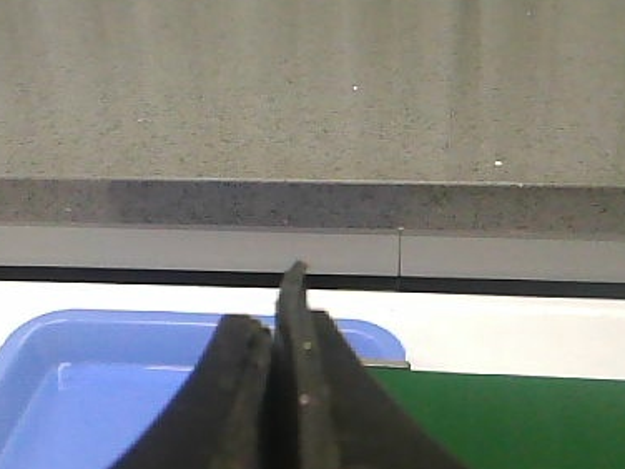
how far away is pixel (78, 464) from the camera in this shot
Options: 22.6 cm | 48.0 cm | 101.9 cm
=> 48.0 cm
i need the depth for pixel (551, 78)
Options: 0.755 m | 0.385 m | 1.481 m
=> 0.755 m
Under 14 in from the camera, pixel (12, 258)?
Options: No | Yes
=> No
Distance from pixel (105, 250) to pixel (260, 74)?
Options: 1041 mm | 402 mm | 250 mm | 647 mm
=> 250 mm
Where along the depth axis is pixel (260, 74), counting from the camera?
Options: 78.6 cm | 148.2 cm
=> 78.6 cm
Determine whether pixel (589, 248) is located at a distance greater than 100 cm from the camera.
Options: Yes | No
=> No
